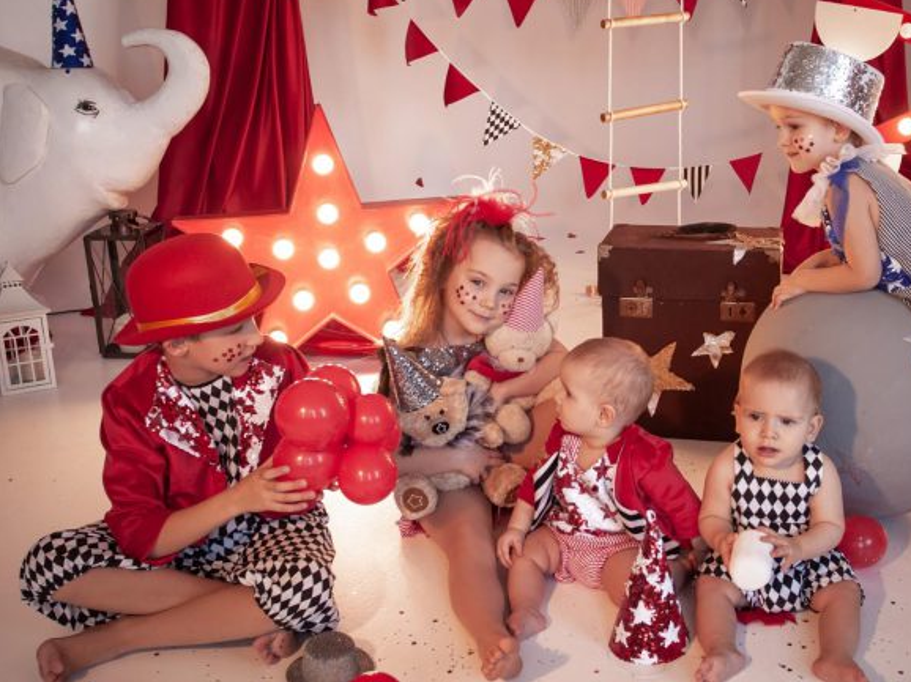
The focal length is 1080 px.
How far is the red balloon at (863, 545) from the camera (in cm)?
230.9
